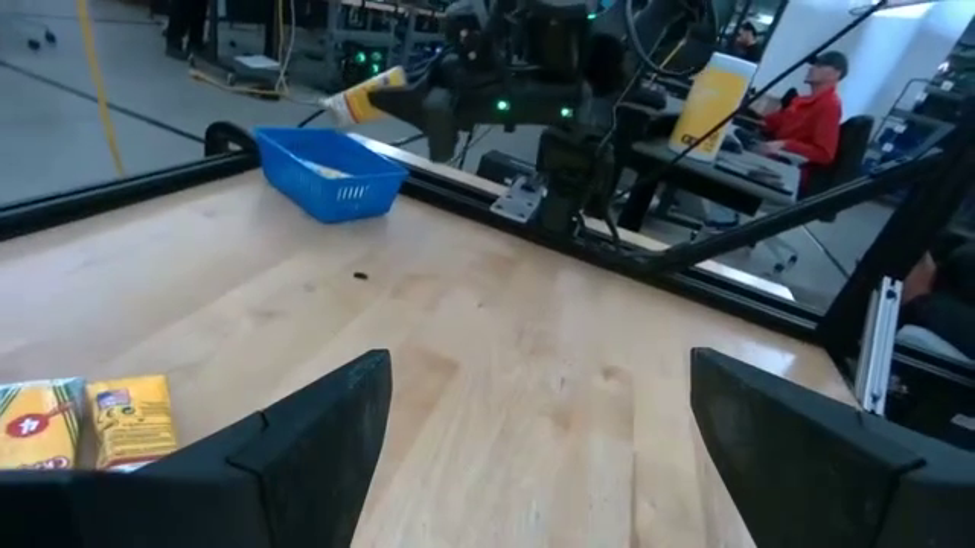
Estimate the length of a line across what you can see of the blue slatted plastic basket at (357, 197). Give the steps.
Actual size ≈ 16.6 cm
Opposite edges: (255, 133), (388, 209)
Apparent size = sqrt((388 - 255)^2 + (209 - 133)^2) = 153 px
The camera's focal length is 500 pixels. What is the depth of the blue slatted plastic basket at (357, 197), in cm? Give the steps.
Depth = focal length * actual size / apparent size = 500 * 16.6 / 153 = 54.2 cm
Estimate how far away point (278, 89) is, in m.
3.909
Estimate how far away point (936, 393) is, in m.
0.550
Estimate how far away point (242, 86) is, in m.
3.829
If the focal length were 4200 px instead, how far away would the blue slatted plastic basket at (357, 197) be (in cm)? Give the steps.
Depth = focal length * actual size / apparent size = 4200 * 16.6 / 153 = 455.7 cm
